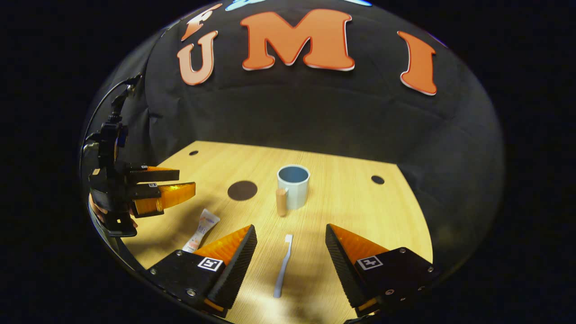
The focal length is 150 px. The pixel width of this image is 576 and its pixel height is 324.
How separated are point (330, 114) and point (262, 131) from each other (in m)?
0.28

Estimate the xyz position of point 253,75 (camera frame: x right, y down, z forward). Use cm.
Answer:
(-12.8, -36.9, 41.6)

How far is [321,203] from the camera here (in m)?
0.36

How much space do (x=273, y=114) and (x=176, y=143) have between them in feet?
2.19

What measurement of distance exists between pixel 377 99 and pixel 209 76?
66.6 cm

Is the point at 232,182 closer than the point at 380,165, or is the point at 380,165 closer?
the point at 232,182

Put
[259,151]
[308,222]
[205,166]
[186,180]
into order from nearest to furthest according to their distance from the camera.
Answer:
[308,222] → [186,180] → [205,166] → [259,151]

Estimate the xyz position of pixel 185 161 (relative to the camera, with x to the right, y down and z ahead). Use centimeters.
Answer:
(-45.2, -2.3, 51.9)

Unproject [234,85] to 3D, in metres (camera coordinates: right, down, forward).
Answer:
(-0.212, -0.357, 0.457)

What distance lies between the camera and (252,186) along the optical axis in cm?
40.4

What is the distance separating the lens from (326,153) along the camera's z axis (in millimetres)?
579

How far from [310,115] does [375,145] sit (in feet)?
0.93

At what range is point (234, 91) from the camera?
476 mm

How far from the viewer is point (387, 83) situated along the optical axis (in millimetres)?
310

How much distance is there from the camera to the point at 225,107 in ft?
1.77

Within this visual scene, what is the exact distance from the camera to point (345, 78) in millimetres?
354

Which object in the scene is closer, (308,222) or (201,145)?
(308,222)

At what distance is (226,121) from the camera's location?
1.928 feet

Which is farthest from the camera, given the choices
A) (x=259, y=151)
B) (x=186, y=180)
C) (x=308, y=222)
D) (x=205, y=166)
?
(x=259, y=151)

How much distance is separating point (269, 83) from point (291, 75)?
86 mm

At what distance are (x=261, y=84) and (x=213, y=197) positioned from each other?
1.493ft

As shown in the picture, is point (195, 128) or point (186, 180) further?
point (195, 128)

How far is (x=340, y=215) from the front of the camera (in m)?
0.32
